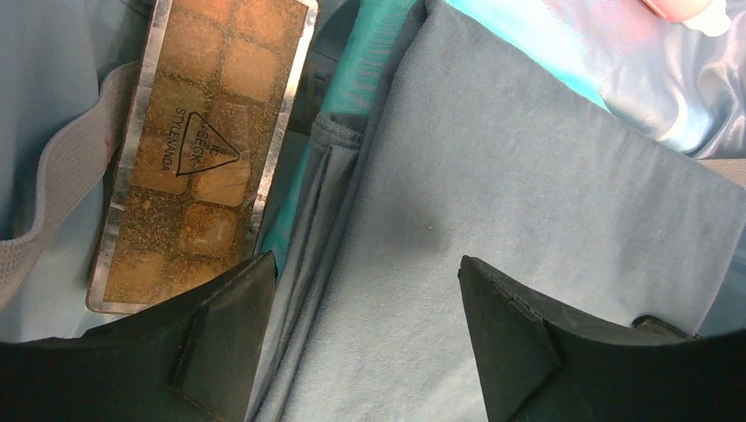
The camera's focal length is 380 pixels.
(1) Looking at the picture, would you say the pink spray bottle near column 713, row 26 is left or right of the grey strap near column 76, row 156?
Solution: Right
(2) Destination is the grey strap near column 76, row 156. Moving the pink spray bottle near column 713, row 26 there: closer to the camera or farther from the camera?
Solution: Closer
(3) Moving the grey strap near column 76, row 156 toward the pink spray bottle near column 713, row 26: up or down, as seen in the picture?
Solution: Up
